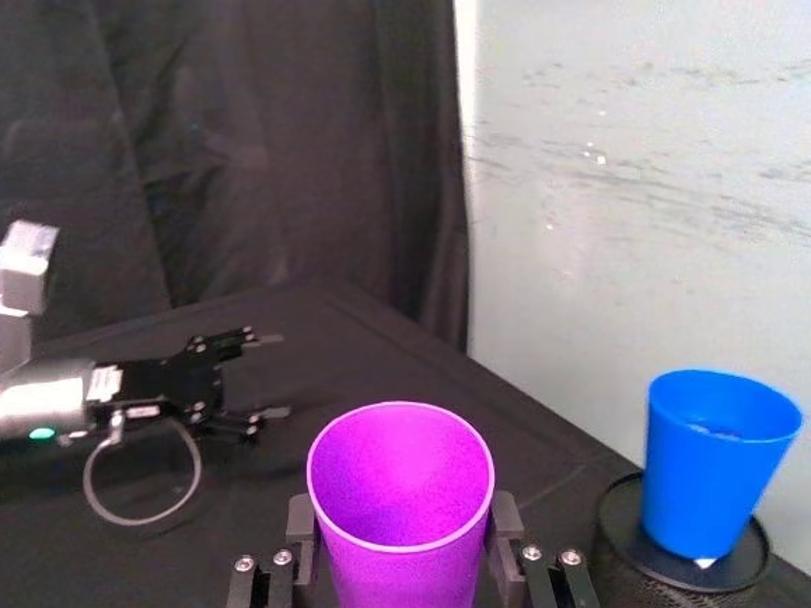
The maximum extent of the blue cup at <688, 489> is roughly 9.2cm.
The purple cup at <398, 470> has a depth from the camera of 17.4cm.
